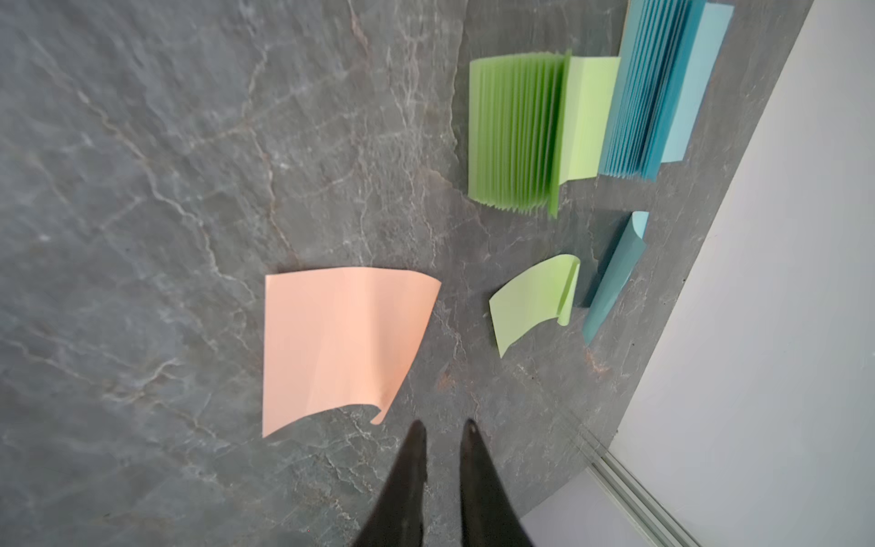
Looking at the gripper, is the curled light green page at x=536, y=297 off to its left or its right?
Right.
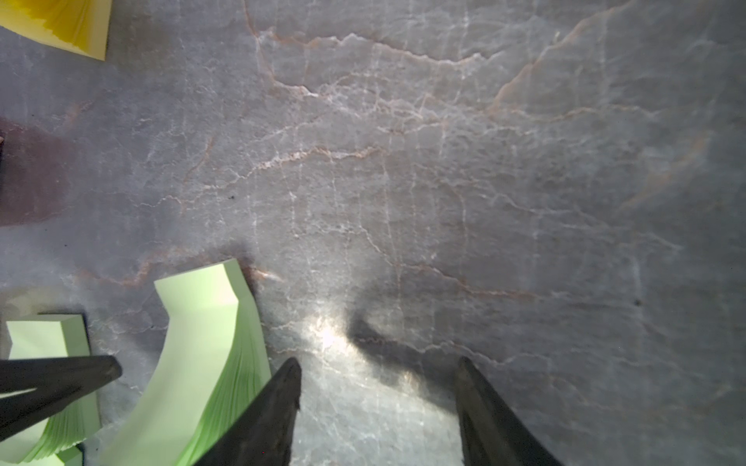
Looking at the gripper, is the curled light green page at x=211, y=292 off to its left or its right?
Left.
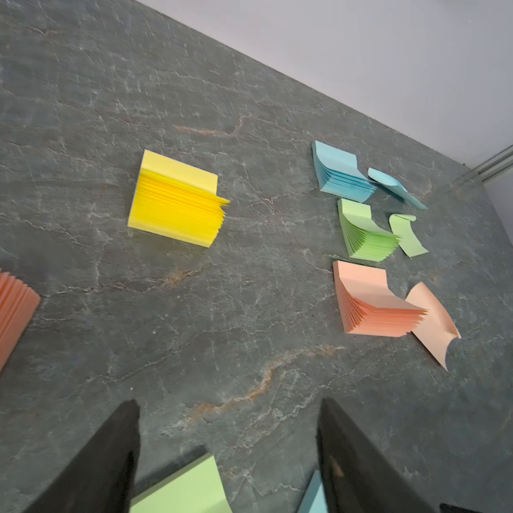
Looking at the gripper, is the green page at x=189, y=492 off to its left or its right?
Left.
